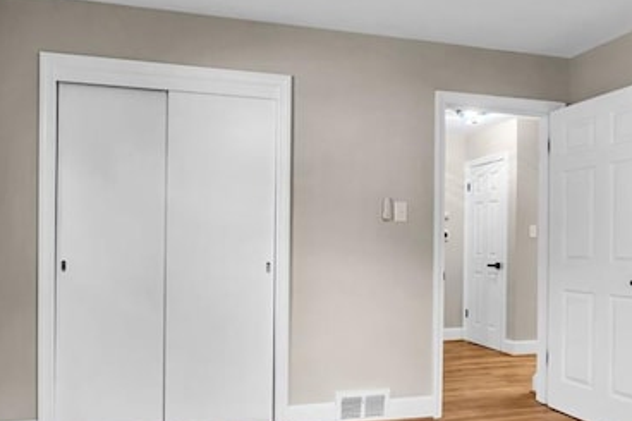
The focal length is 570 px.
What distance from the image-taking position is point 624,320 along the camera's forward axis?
3326 mm

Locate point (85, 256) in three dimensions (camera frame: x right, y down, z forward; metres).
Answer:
(-1.28, 0.26, 3.09)

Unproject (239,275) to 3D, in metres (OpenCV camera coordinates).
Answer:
(-0.45, 0.39, 3.33)

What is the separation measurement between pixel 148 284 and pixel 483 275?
436 centimetres

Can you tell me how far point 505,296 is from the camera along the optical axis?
5979 mm

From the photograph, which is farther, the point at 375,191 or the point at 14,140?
the point at 375,191

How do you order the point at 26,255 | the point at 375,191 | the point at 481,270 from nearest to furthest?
the point at 26,255
the point at 375,191
the point at 481,270

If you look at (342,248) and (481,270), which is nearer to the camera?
(342,248)

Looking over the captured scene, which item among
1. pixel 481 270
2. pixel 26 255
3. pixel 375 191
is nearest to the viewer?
pixel 26 255

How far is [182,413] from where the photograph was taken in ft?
10.5

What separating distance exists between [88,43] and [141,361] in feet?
5.88

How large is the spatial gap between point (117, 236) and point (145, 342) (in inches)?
24.5

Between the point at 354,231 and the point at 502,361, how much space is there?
9.32ft

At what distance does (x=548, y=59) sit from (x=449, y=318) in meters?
3.62

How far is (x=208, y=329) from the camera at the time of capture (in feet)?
10.7

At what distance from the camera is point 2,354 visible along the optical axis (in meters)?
2.94

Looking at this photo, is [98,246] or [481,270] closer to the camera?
[98,246]

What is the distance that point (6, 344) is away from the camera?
2951 mm

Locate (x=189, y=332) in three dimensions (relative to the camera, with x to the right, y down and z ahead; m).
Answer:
(-0.73, 0.71, 3.23)

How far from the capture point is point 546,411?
3.82 m

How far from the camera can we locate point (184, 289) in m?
3.24

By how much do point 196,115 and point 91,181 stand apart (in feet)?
2.28

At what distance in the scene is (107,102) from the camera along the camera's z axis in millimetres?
3174
